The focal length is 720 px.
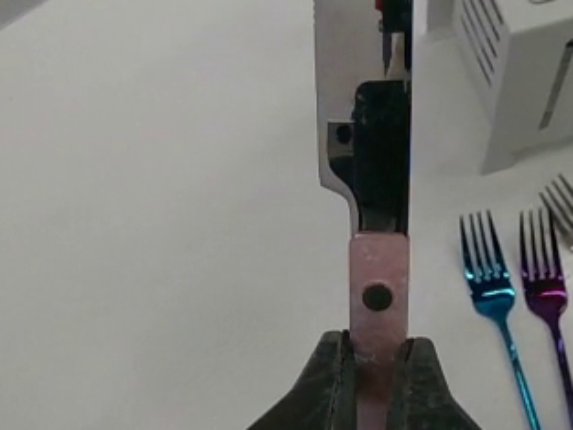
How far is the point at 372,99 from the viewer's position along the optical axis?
12.5cm

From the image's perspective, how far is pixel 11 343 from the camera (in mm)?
415

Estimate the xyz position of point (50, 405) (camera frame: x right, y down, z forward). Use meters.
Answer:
(-0.123, 0.101, 0.397)

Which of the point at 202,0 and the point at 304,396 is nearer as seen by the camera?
the point at 304,396

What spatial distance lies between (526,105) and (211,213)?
18.8cm

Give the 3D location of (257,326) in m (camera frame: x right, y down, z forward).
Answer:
(-0.015, 0.061, 0.397)

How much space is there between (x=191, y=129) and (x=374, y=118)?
13.30 inches

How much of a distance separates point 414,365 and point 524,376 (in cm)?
27.5

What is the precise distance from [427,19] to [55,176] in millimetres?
244

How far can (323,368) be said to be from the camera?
11.7 centimetres

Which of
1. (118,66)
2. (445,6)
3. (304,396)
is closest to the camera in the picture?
(304,396)

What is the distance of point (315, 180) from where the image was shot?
42.8 cm

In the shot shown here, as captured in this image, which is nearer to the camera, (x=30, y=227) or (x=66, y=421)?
(x=66, y=421)

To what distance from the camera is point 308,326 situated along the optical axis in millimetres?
393

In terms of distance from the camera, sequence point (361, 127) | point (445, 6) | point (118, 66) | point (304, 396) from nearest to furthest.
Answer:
1. point (304, 396)
2. point (361, 127)
3. point (445, 6)
4. point (118, 66)

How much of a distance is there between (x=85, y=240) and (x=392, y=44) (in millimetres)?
342

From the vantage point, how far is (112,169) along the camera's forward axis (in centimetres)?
45.0

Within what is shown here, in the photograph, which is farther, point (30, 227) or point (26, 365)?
point (30, 227)

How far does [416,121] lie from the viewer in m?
0.434

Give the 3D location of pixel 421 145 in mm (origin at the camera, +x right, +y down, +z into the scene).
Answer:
(82, -42, 427)

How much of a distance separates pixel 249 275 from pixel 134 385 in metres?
0.084

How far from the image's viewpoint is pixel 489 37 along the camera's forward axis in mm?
354

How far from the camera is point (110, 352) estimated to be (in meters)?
0.404
